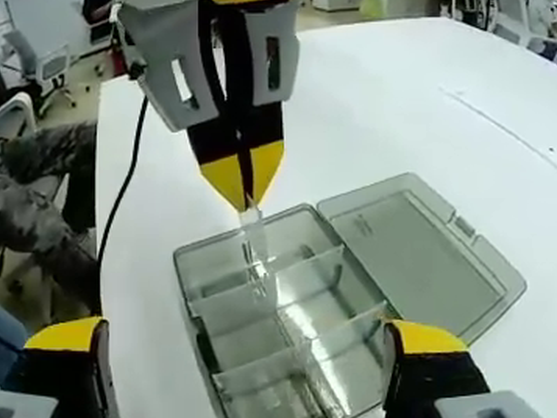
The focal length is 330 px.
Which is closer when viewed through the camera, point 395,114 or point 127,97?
point 395,114

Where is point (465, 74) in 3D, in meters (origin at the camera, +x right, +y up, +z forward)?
(0.404, 0.267, 0.569)

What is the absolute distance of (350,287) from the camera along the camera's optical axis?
24.1 cm

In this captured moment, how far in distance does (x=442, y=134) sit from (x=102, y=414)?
1.526 feet

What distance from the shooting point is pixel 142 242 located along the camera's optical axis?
12.02 inches

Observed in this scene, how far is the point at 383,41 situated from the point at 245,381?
0.805 metres

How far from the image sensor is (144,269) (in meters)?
0.283

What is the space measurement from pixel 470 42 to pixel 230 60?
91.9 centimetres

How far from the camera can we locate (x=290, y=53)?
0.484ft

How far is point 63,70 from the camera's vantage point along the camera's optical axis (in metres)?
2.350

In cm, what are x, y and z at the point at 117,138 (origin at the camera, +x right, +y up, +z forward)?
(-24.7, 10.8, 45.7)

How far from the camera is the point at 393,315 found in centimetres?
19.3

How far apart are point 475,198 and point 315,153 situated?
19.8 centimetres

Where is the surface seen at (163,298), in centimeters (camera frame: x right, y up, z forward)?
(-9.5, -7.8, 26.0)

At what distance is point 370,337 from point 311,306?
53 millimetres

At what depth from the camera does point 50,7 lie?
8.296 feet

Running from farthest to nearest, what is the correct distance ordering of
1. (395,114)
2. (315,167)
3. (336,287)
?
(395,114) → (315,167) → (336,287)

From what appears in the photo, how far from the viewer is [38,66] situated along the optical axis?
208.9 cm

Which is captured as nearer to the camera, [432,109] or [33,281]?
[432,109]

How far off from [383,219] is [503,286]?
12.8 cm

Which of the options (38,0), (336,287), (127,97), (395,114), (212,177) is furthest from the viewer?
(38,0)

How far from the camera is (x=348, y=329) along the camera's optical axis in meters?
0.195

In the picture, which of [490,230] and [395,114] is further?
[395,114]
